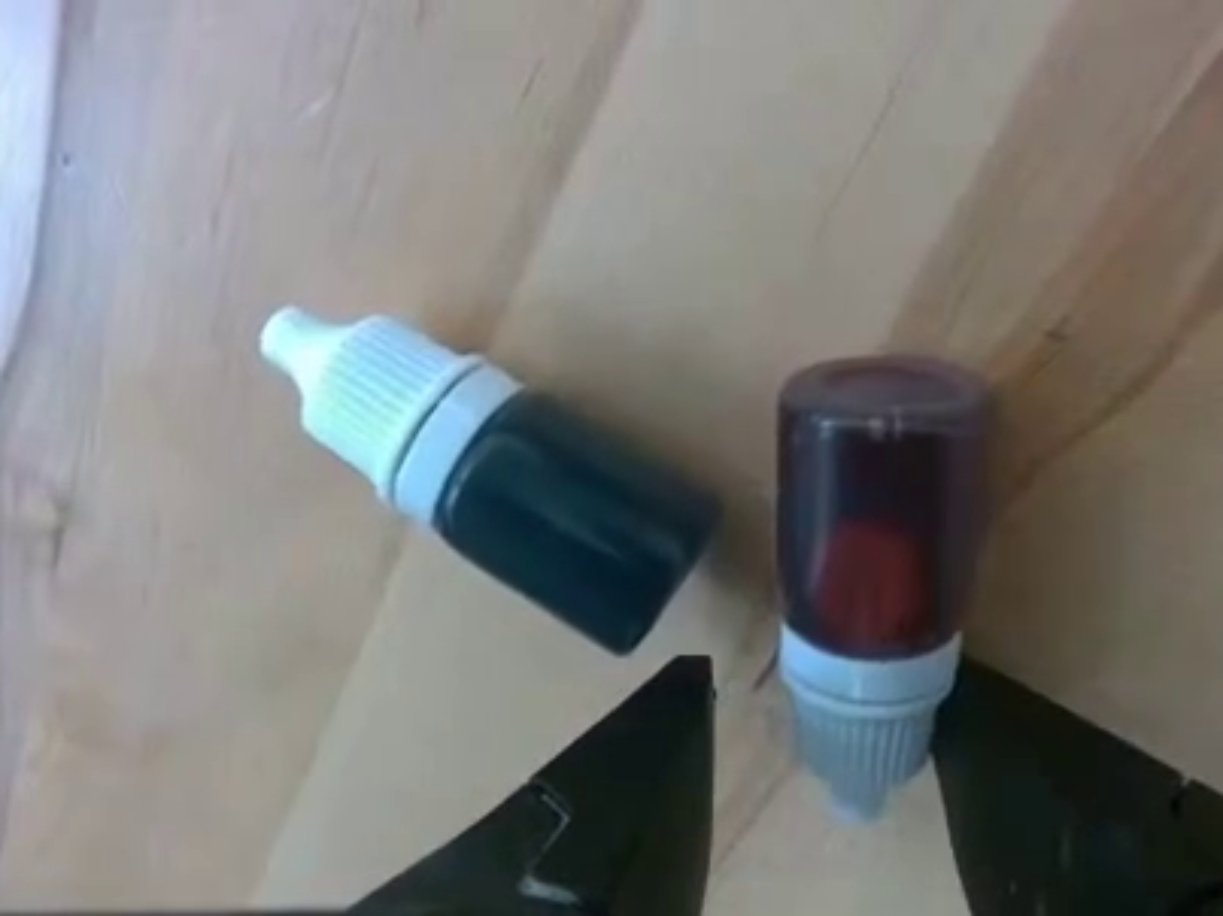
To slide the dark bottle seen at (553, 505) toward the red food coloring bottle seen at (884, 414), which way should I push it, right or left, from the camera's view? Right.
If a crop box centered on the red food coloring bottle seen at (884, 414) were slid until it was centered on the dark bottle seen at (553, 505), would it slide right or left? Left.
